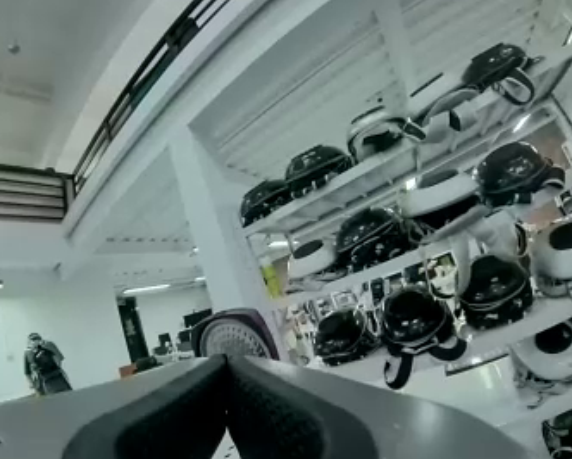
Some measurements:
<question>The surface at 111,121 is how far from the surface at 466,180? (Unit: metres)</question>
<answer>3.35 meters.</answer>
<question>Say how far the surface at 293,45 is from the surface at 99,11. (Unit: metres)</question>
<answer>3.48 meters.</answer>
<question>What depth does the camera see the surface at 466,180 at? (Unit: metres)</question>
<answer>0.94 meters.</answer>
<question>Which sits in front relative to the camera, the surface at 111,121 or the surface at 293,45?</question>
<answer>The surface at 293,45.</answer>
